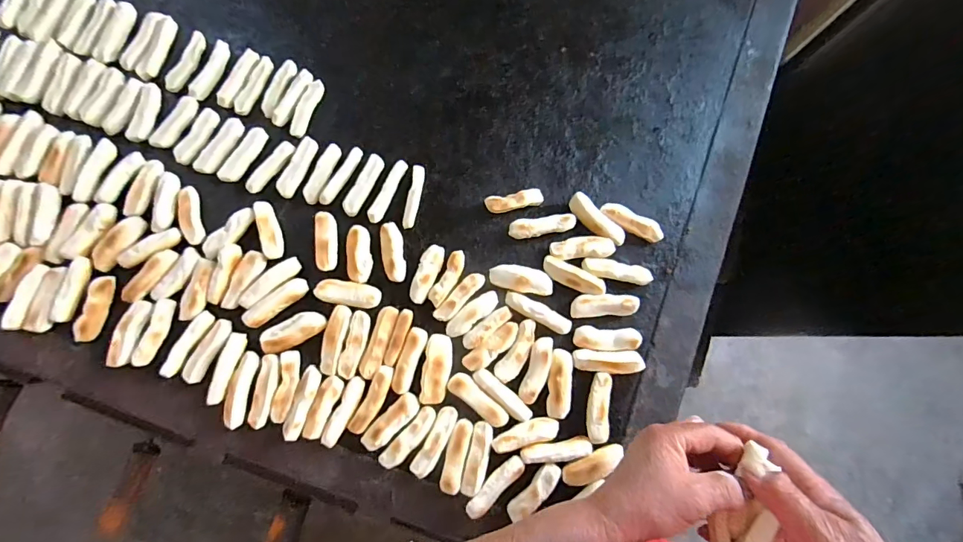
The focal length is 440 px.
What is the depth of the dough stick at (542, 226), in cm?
47.6
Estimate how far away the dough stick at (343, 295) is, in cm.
46.0
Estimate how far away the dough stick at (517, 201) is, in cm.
48.3
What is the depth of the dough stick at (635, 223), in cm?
48.1
